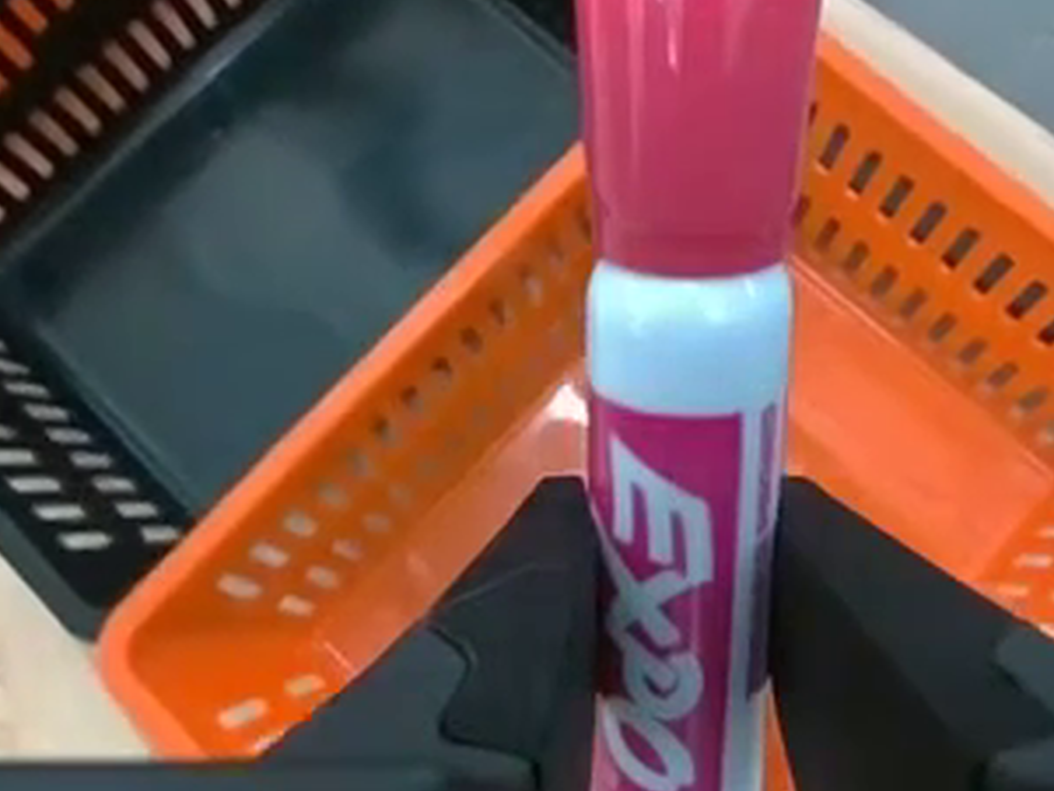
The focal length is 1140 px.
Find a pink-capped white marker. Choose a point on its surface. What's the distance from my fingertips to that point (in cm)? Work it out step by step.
Where the fingertips would meet: pixel (678, 513), depth: about 10.9 cm
Pink-capped white marker: pixel (677, 386), depth: about 8.5 cm
Forward = object depth - fingertip depth = 8.5 - 10.9 = -2.4 cm
Right of the fingertips: about -0.2 cm
Down from the fingertips: about -1.3 cm
Total distance = sqrt(forward^2 + right^2 + down^2) = sqrt((-2.4)^2 + (-0.2)^2 + (-1.3)^2) = 2.7 cm
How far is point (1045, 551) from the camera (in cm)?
20.7
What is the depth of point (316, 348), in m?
0.238
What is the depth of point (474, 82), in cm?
25.1
